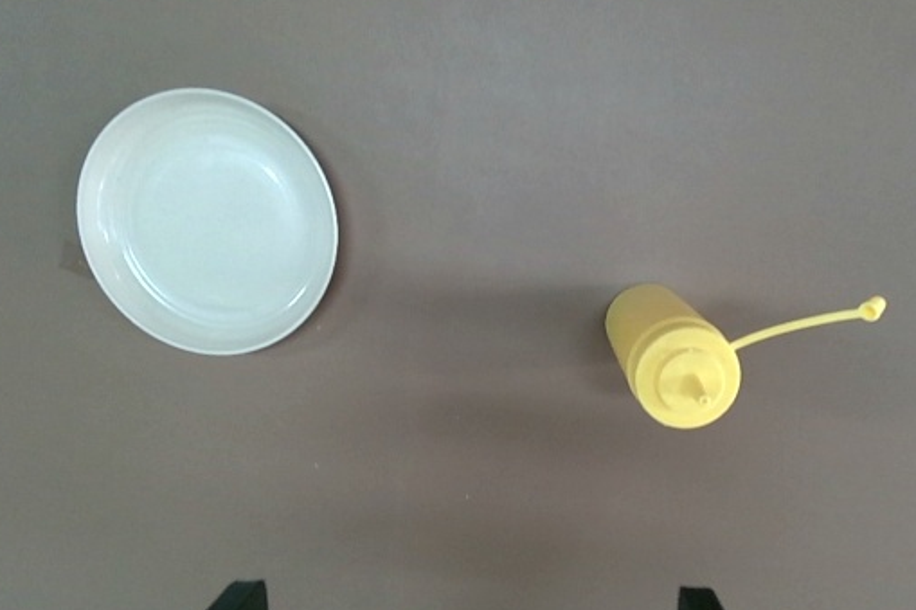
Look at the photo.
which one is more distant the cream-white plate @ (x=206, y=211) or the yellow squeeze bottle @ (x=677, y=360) The cream-white plate.
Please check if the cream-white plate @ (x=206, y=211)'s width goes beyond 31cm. No.
